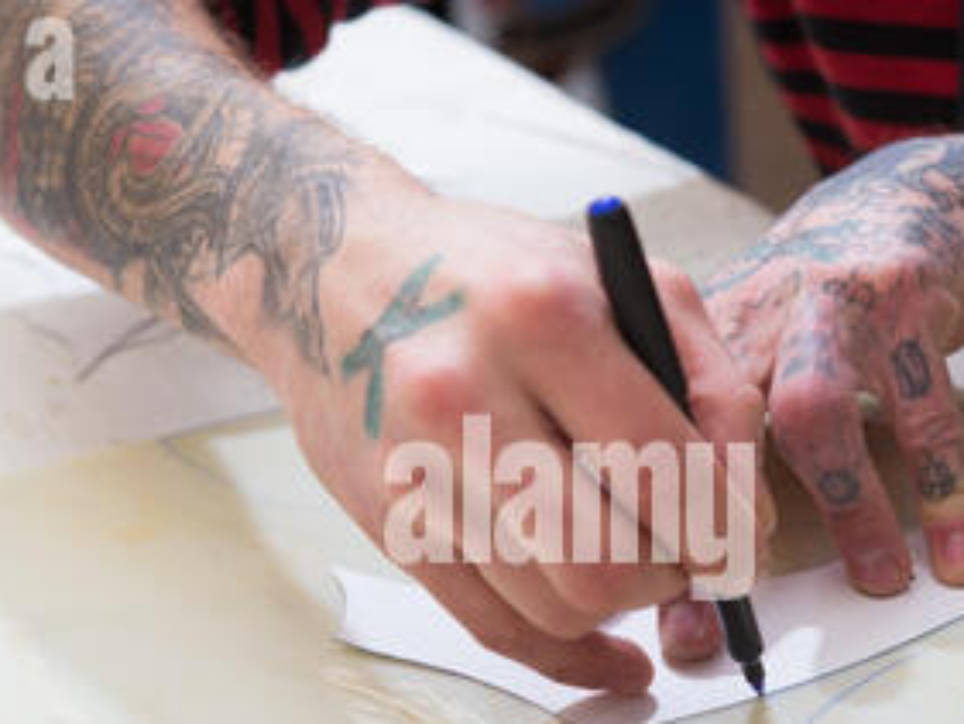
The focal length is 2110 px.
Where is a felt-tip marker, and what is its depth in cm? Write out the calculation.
Location: (663, 368)
Opposite edges: (602, 200), (759, 694)
Apparent size = √((759 − 602)² + (694 − 200)²) = 518 px
Physical size ≈ 13.0 cm
Depth = focal length × physical size / apparent size = 2110 × 13.0 / 518 = 53.0 cm
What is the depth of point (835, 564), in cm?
62.2
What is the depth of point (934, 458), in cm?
62.8
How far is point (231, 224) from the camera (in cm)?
64.5
